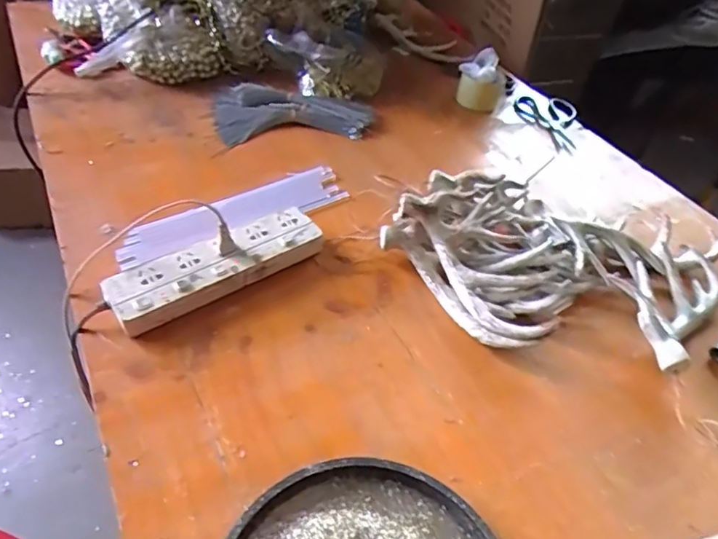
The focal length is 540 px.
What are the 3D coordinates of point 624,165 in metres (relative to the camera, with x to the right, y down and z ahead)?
(0.482, -0.188, 0.985)

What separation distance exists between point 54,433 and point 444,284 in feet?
3.040

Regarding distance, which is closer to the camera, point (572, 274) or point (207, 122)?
point (572, 274)

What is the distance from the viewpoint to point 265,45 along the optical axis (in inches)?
40.08

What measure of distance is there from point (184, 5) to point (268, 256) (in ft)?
2.122

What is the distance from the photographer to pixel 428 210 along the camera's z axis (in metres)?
0.670

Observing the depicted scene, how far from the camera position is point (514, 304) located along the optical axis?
2.067 ft

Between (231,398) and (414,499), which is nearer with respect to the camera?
(414,499)

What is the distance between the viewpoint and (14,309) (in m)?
1.375

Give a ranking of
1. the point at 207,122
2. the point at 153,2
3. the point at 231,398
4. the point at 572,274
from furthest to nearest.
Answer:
the point at 153,2, the point at 207,122, the point at 572,274, the point at 231,398

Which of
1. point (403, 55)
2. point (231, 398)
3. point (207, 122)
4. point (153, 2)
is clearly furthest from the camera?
point (403, 55)

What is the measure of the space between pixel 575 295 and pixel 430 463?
0.314 metres

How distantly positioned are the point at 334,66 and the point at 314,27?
0.120 meters

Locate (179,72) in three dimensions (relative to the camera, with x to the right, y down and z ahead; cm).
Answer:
(-32.3, -35.4, 96.8)

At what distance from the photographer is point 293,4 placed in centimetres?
103.4

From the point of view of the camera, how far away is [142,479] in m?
0.468

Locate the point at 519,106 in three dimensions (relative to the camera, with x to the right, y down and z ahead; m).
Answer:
(0.329, -0.333, 1.109)

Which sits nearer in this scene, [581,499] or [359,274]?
[581,499]

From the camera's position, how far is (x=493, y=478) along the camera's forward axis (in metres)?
0.501

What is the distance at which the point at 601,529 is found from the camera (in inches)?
19.05

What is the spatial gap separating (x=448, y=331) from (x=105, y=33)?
2.790 ft

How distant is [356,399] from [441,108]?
0.652 metres

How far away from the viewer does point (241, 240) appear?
25.47 inches
